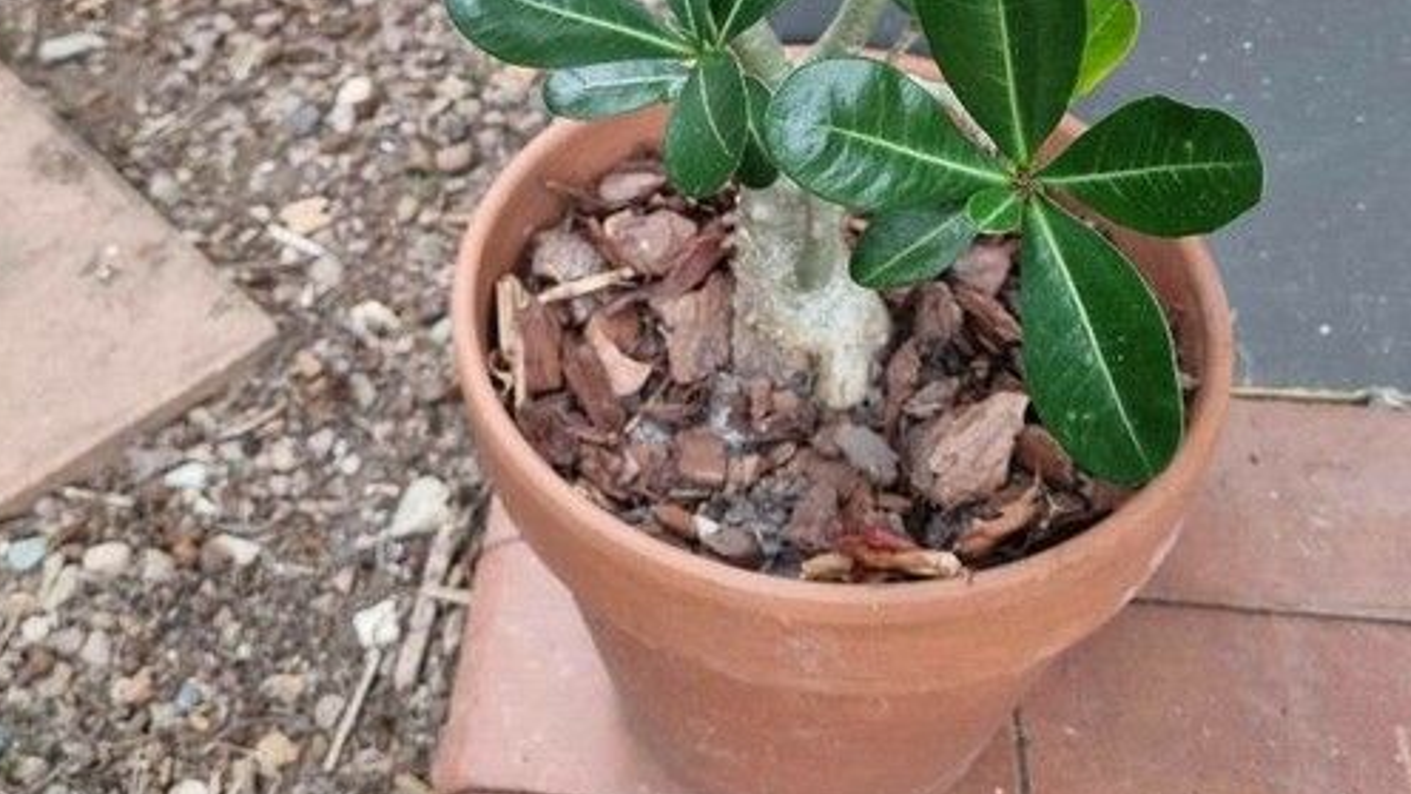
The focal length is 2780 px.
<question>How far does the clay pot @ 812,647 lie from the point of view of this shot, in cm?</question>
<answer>Close to 91.8 centimetres.</answer>
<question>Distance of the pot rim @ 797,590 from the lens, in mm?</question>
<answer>Close to 906 millimetres.</answer>
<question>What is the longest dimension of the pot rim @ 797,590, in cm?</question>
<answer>24.1 centimetres end to end.</answer>
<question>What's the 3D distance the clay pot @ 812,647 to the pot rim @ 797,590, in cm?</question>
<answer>About 2.5 centimetres, straight-line.</answer>
